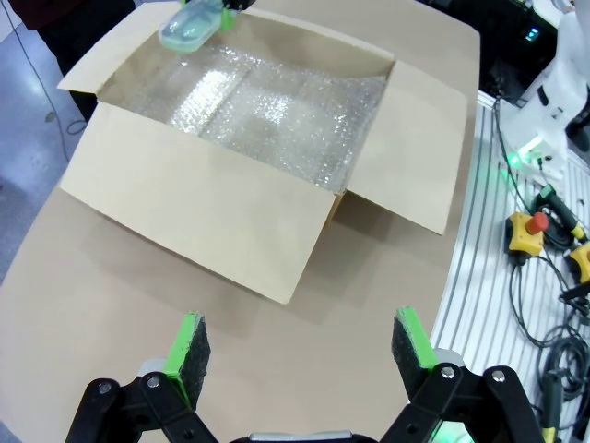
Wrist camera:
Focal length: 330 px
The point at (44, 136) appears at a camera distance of 145.8 centimetres.
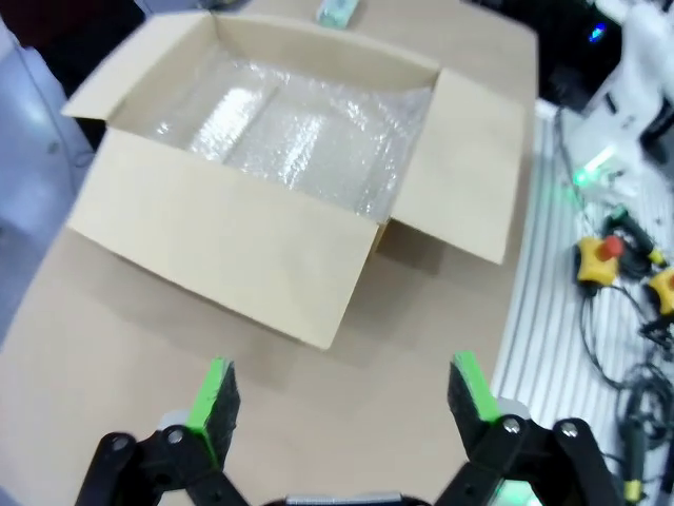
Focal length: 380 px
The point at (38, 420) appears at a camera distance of 33.3 centimetres.
